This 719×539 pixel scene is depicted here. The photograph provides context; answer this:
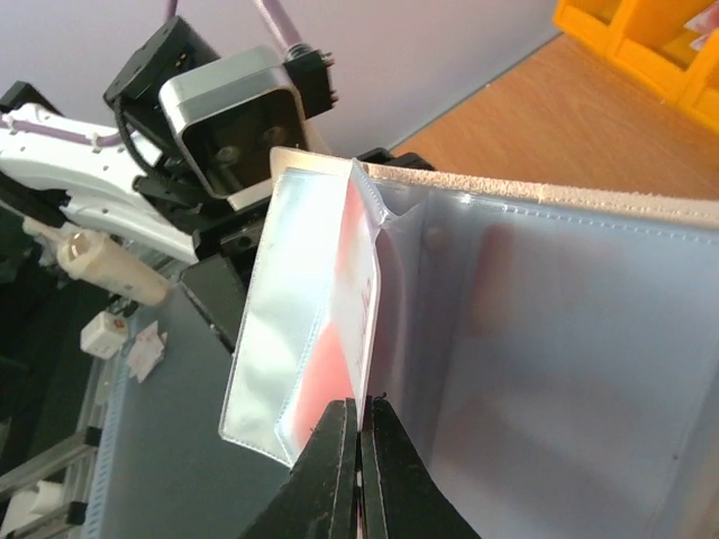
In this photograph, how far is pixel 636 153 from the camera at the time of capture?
1.459 feet

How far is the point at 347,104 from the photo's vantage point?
69.3 centimetres

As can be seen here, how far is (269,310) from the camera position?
14.3 cm

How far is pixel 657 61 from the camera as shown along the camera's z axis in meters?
0.430

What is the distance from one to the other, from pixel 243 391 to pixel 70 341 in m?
3.553

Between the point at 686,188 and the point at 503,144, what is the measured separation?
210 mm

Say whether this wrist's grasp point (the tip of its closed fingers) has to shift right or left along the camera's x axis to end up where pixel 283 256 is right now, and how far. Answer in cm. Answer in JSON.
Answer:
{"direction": "left", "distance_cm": 2.4}

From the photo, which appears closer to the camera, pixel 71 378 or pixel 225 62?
pixel 225 62

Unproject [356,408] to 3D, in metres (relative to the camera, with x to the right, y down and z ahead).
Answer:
(0.000, 0.028, 0.086)

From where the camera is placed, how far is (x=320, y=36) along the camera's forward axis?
610mm

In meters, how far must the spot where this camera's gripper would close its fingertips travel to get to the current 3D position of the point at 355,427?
0.018

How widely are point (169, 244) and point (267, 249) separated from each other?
1.080ft

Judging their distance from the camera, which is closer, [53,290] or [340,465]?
[340,465]

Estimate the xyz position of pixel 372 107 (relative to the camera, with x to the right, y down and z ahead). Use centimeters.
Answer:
(2.6, -25.4, 70.4)

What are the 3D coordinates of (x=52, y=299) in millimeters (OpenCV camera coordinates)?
(-2561, 277, 3683)

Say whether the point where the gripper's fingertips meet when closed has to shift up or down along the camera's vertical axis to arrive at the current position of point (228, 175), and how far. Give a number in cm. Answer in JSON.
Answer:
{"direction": "up", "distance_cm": 6.9}

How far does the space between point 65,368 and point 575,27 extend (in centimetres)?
336.6

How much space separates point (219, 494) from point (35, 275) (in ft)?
15.540

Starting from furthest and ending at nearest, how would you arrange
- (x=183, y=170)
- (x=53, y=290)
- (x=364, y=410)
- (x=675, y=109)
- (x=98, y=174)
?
(x=53, y=290) > (x=675, y=109) > (x=98, y=174) > (x=183, y=170) > (x=364, y=410)

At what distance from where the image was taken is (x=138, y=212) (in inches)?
16.85

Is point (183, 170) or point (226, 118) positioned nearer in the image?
point (226, 118)

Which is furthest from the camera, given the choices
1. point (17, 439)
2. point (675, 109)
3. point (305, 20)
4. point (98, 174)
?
point (17, 439)

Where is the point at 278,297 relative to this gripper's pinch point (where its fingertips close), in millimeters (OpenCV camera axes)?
(-26, -24, 47)

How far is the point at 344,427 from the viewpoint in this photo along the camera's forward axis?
0.252 feet

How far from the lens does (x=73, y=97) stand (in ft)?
1.980

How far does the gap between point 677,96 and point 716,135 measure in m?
0.050

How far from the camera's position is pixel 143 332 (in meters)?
0.784
